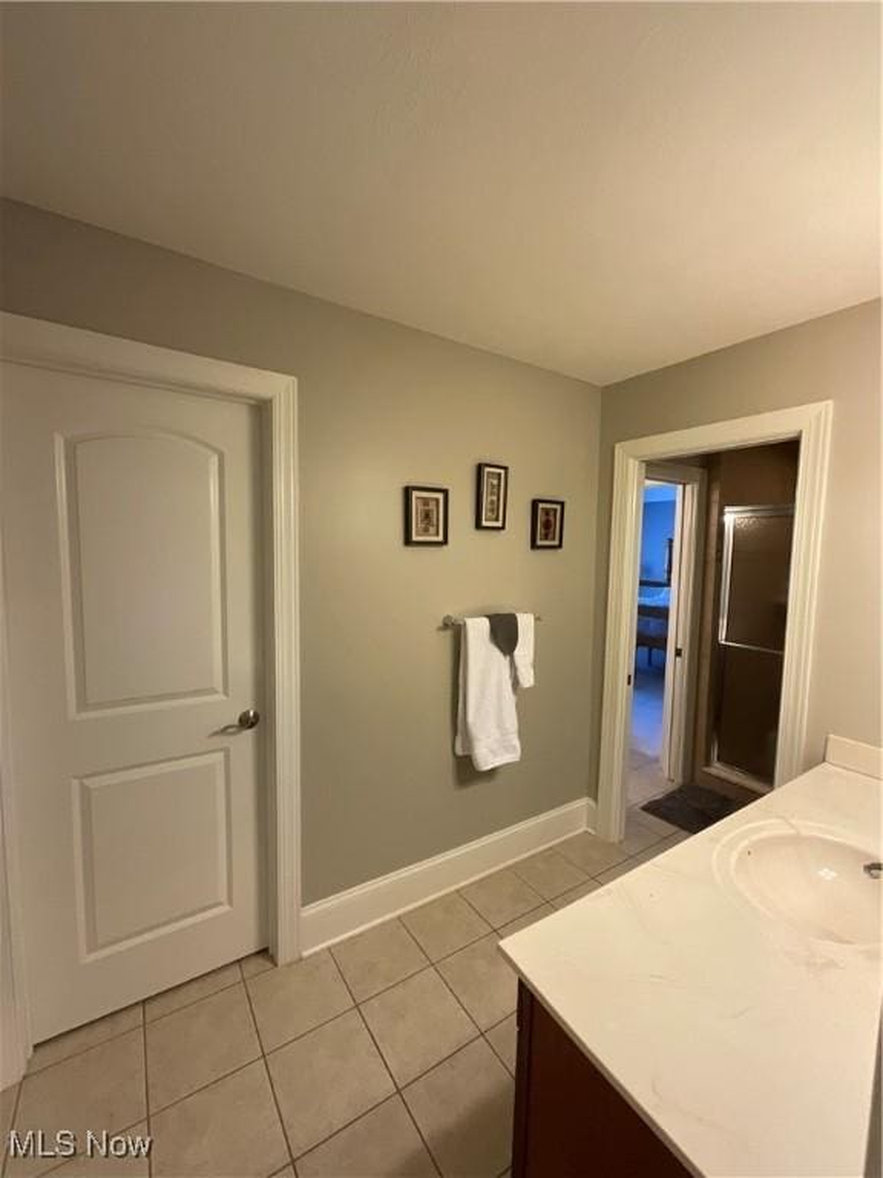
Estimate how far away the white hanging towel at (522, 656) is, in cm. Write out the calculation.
Endpoints: (524, 613), (523, 689)
Actual span: about 33.5 cm
Span in the image = sqrt((524 - 523)^2 + (689 - 613)^2) = 76 px
Focal length: about 490 px
Distance from the camera = focal length * actual span / span in the image = 490 * 33.5 / 76 = 216.0 cm
